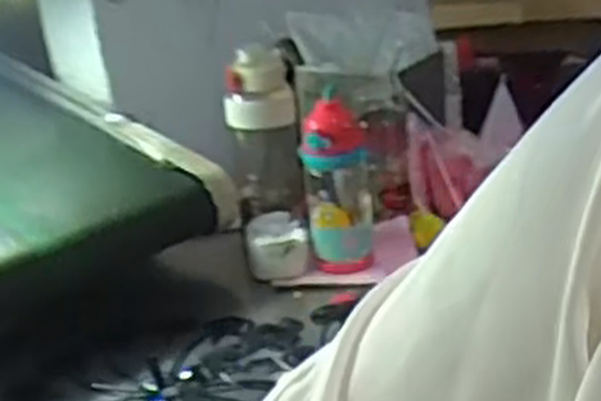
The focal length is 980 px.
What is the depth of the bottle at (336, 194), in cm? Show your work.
Edge pixels: (326, 93), (348, 273)
True span ≈ 22.0 cm
Apparent span = √((348 − 326)² + (273 − 93)²) = 181 px
Distance from the camera = focal length × true span ÷ apparent span = 980 × 22.0 ÷ 181 = 119.1 cm
